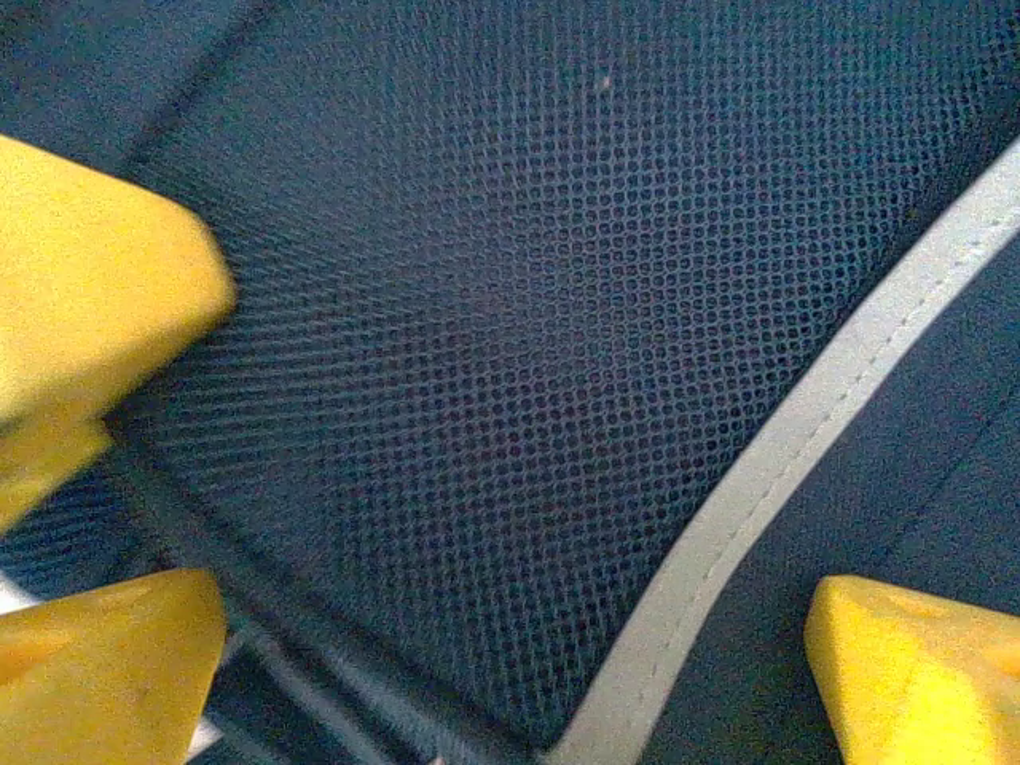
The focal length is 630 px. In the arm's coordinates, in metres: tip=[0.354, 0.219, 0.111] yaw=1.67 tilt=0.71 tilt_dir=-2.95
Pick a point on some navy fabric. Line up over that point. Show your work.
Navy fabric: at (909, 502)
Where the gripper would land: (516, 605)
Offset right in the picture ≈ 0.065 m
Offset up in the picture ≈ 0.016 m
Picture right, in the arm's axes = (cos(yaw), sin(yaw)) = (cos(1.67), sin(1.67)) = (-0.099, 0.995)
Picture up, in the arm's axes = (-sin(yaw), cos(yaw)) = (-0.995, -0.099)
Move = offset right × picture right + offset up × picture up = 0.065 × (-0.099, 0.995) + 0.016 × (-0.995, -0.099) = (-0.022, 0.063) m
Goal = tip + move = (0.354, 0.219) + (-0.022, 0.063) = (0.332, 0.282) m
Distance to move = √((-0.022)² + 0.063²) = 0.067 m
Lined up before moving (within 0.02 m)? 0.067 ≥ 0.02, so no
